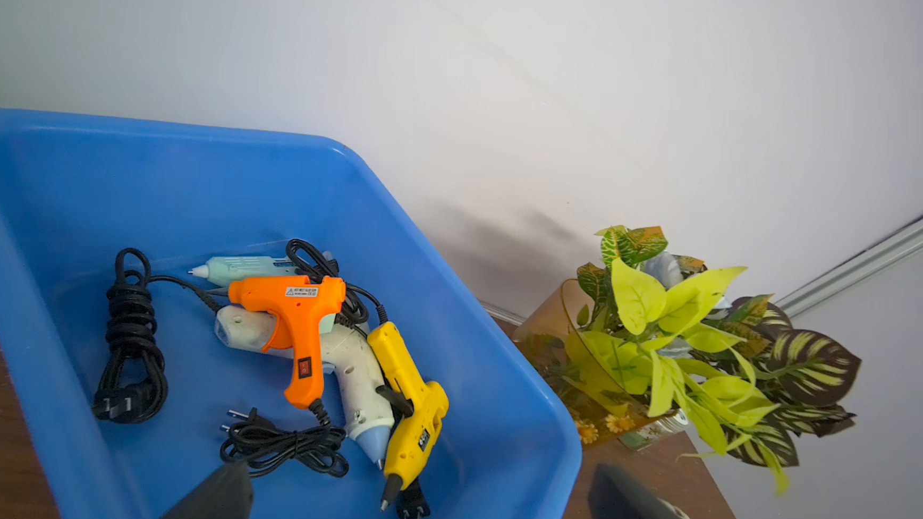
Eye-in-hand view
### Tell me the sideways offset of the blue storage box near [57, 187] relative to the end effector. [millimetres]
247 mm to the left

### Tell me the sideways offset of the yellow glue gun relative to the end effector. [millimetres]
4 mm to the right

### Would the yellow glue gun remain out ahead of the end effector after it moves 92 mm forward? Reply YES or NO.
YES

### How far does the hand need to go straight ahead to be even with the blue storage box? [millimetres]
183 mm

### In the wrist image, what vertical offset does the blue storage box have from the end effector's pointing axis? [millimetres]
24 mm up

